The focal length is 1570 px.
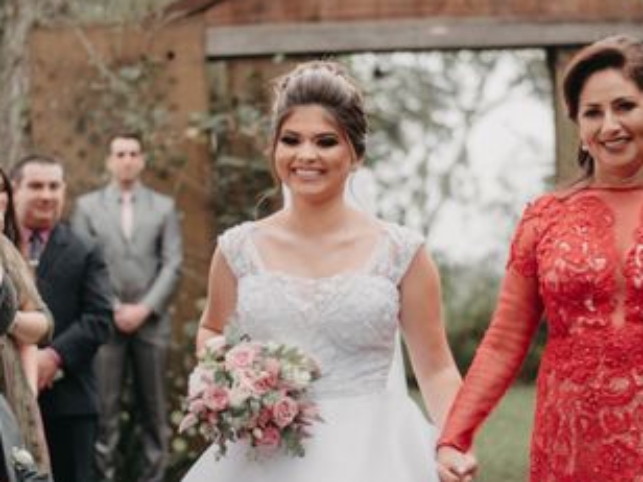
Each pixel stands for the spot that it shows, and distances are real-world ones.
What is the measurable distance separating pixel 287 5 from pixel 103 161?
67.2 inches

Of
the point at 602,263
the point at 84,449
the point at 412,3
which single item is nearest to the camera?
the point at 602,263

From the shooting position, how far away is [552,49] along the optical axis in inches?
447

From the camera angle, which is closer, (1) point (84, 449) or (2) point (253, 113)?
(1) point (84, 449)

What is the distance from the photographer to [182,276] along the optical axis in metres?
10.9

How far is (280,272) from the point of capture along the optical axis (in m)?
4.46

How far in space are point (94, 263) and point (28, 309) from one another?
1.93 meters

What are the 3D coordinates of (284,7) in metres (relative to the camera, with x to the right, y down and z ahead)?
(-0.26, -1.66, 11.14)

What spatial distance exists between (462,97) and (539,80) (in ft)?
4.77

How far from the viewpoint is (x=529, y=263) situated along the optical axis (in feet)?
14.3

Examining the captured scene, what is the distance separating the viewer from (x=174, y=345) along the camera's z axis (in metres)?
10.8

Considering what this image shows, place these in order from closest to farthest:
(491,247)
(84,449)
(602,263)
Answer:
1. (602,263)
2. (84,449)
3. (491,247)

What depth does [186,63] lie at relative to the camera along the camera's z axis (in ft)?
36.6

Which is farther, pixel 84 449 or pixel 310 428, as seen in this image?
pixel 84 449

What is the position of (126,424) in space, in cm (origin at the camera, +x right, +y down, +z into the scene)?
(-132, 124, 1060)

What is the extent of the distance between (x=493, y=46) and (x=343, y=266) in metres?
6.85

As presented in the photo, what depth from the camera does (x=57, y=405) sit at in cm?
842

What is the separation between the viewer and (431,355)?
4499 millimetres

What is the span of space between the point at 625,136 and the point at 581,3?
7146 mm

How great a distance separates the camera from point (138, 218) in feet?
33.7

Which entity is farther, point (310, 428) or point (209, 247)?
point (209, 247)

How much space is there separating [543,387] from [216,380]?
899mm

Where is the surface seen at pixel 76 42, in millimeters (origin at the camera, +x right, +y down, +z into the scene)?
(-1752, -1417, 11202)
